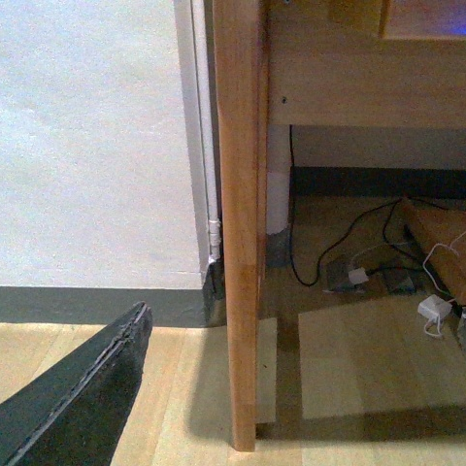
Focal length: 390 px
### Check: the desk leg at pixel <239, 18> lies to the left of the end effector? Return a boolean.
true

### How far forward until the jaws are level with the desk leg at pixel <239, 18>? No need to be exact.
about 11 inches

